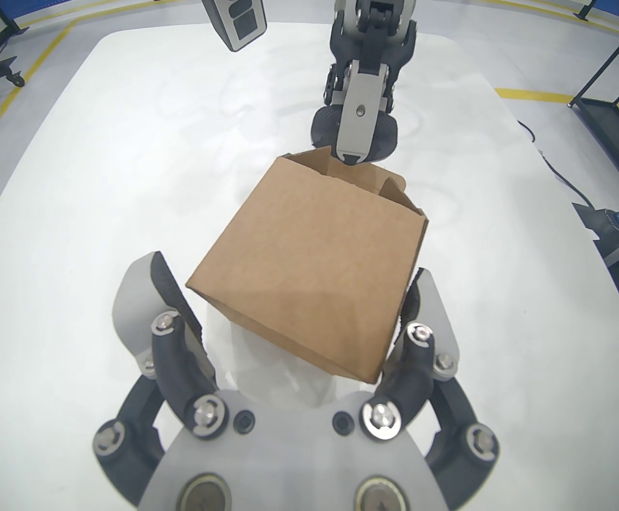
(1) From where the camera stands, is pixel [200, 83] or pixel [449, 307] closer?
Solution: pixel [449, 307]
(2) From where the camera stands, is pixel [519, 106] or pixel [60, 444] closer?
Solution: pixel [60, 444]
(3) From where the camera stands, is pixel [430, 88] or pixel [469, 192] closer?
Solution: pixel [469, 192]
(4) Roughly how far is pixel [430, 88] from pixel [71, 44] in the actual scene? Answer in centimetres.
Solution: 274.4
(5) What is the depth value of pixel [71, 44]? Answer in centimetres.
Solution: 156.4
